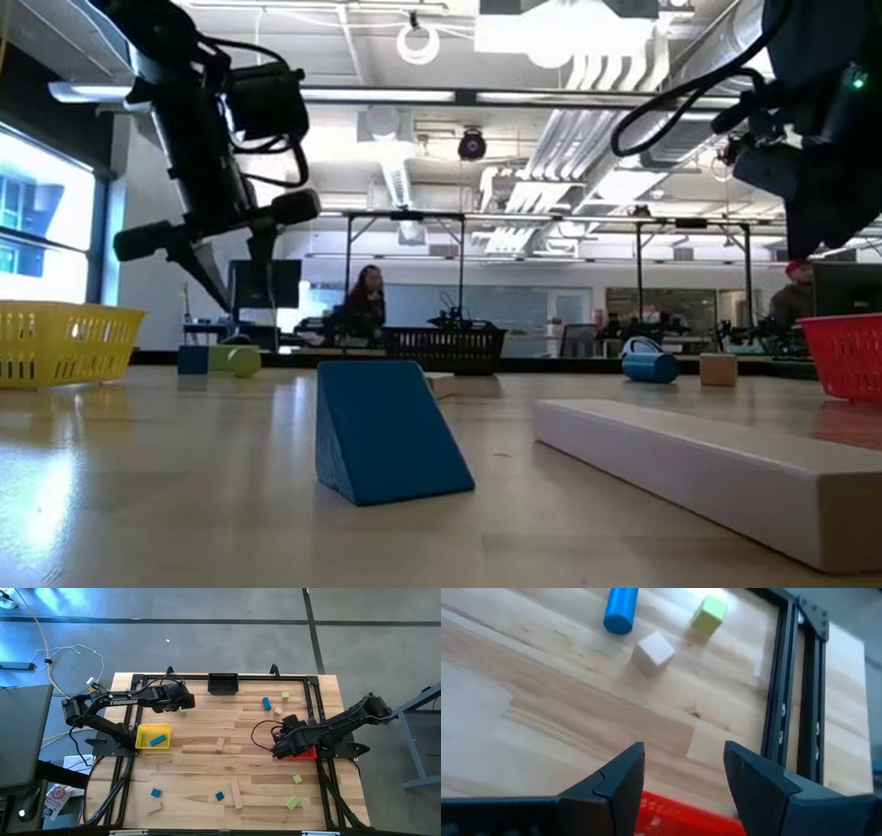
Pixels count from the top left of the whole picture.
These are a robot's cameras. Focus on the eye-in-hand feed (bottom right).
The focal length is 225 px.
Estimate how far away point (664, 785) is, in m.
0.215
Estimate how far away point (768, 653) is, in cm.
31.8
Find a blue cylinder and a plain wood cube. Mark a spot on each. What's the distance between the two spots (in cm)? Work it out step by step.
Blue cylinder: pixel (621, 605), depth ~ 22.5 cm
Plain wood cube: pixel (653, 652), depth ~ 21.9 cm
Offset in the image plane ~ 5.9 cm
Depth offset = 22.5 - 21.9 = 0.6 cm
Total distance = sqrt(offset in the image plane**2 + depth offset**2) = sqrt(5.9**2 + 0.6**2) = 5.9 cm
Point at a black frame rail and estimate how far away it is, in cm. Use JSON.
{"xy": [789, 691], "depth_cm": 28.3}
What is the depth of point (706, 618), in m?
0.268
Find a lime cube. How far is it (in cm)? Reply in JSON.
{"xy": [709, 614], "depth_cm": 26.1}
